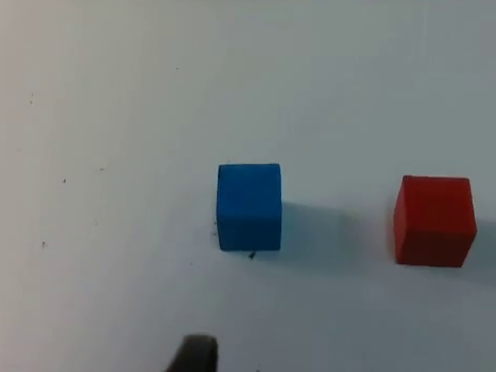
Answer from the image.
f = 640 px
What's the grasp width for the blue cube located at <249, 206>, in metres? Format: JSON

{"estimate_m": 0.05}

please estimate depth for the red cube located at <434, 220>
Report lengths in metres. Format: JSON

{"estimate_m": 0.46}

How long is the blue cube located at <249, 206>, in metres? Format: JSON

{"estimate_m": 0.07}

Find the distance between the blue cube located at <249, 206> and the camera. Report lengths in metres. Format: JSON

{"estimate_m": 0.47}

